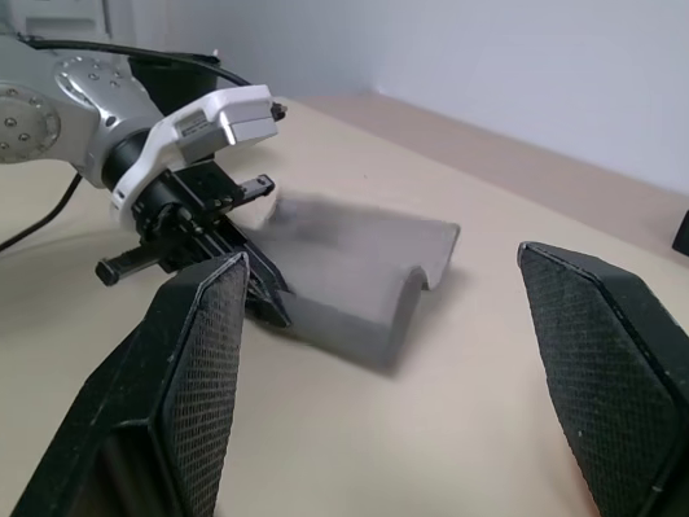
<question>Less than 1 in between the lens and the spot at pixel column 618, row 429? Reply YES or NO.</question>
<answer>NO</answer>
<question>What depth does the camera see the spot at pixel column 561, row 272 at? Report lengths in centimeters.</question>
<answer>8.6 cm</answer>
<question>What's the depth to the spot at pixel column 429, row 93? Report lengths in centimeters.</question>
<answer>80.3 cm</answer>
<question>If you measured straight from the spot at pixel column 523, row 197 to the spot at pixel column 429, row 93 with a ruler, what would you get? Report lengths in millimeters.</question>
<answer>339 mm</answer>
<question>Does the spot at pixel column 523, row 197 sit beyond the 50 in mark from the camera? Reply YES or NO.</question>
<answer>NO</answer>
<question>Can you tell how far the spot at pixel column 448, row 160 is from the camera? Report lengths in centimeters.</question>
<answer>61.5 cm</answer>
